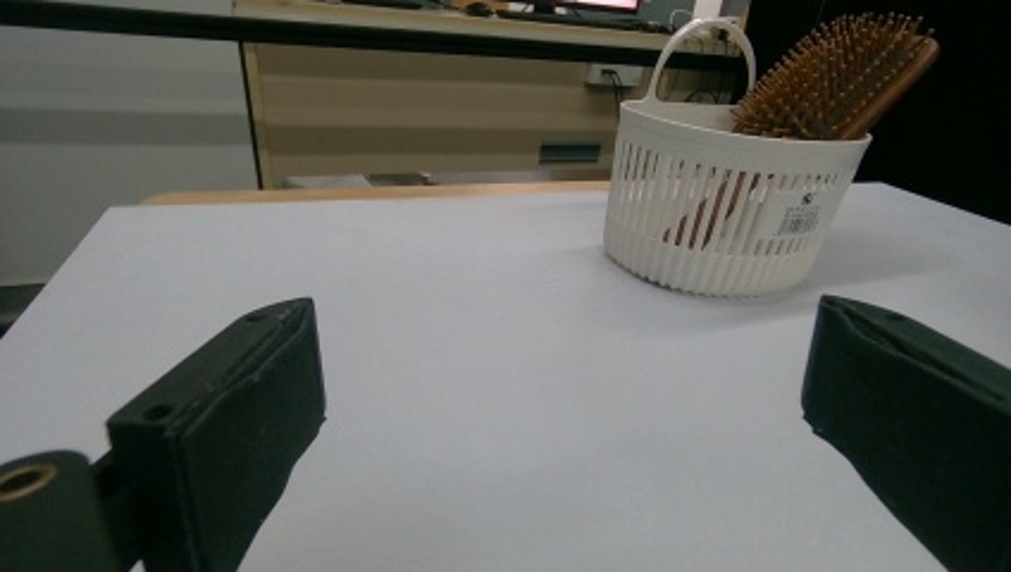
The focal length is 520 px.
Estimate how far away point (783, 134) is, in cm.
34.9
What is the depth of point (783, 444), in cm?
21.3
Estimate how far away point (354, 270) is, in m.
0.317
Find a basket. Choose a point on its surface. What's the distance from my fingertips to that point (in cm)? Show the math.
Where the fingertips would meet: pixel (550, 320), depth ≈ 11.4 cm
Basket: pixel (726, 196), depth ≈ 28.9 cm
Ahead = object depth − fingertip depth = 28.9 − 11.4 = 17.5 cm
Right of the fingertips ≈ 11.3 cm
Down from the fingertips ≈ -5.8 cm
Total distance = √(ahead² + right² + down²) = √(17.5² + 11.3² + (-5.8)²) = 21.6 cm
